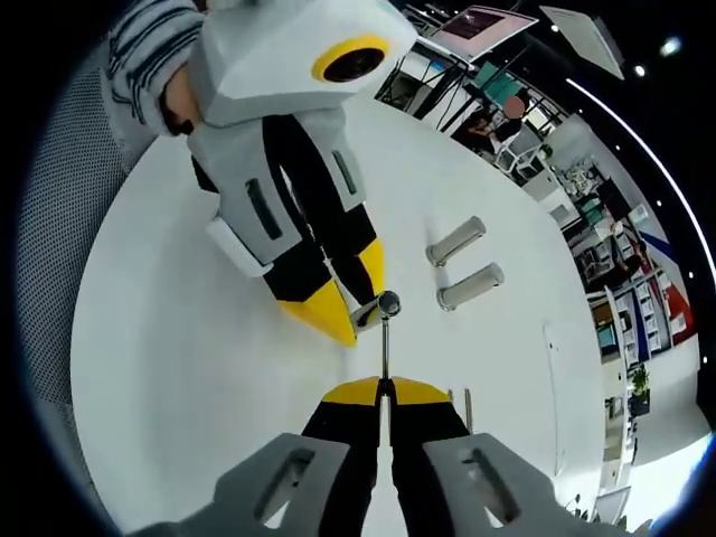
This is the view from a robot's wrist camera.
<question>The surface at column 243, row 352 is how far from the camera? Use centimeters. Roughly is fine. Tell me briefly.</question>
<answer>Estimated at 12 centimeters.</answer>
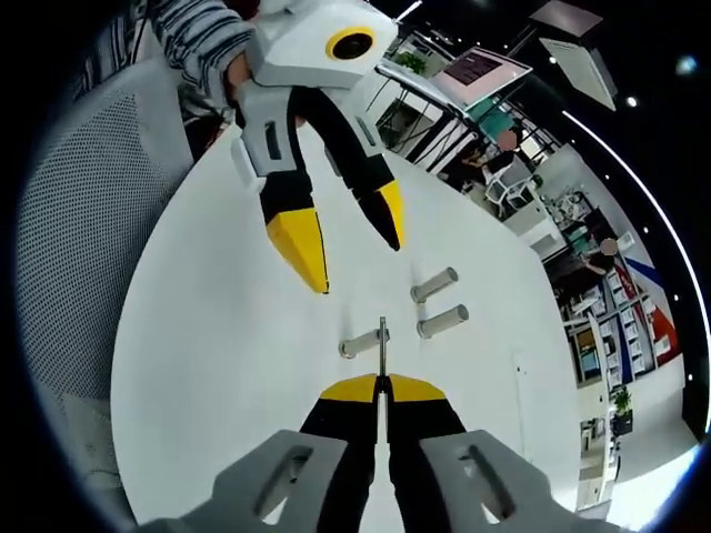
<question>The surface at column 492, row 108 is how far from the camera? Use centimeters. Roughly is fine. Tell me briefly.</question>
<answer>Estimated at 119 centimeters.</answer>
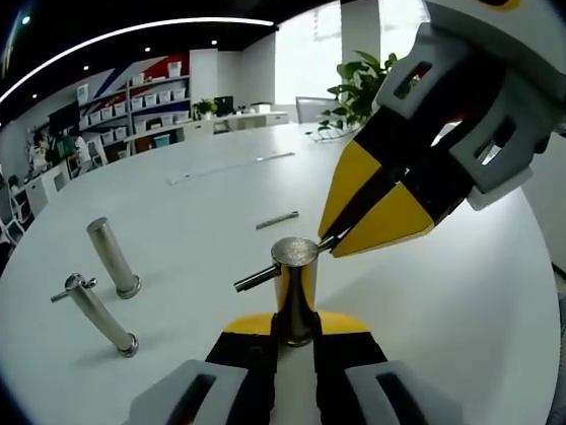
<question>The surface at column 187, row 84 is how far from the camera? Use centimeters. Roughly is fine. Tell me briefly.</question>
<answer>Estimated at 409 centimeters.</answer>
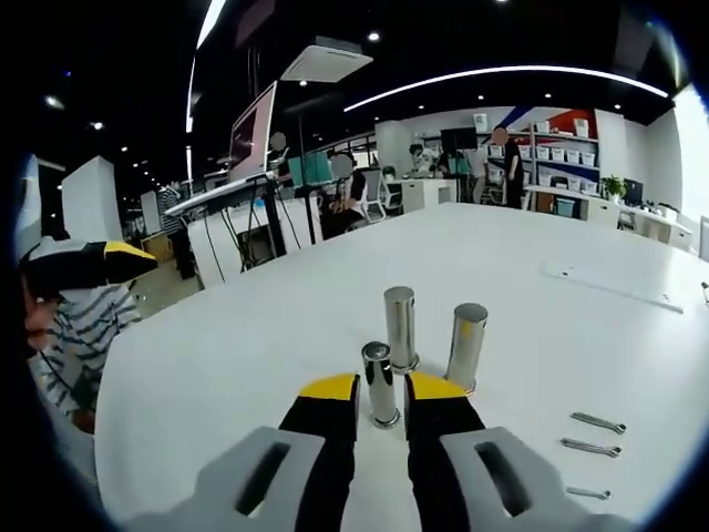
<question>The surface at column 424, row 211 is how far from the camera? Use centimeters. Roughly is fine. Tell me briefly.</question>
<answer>Estimated at 77 centimeters.</answer>
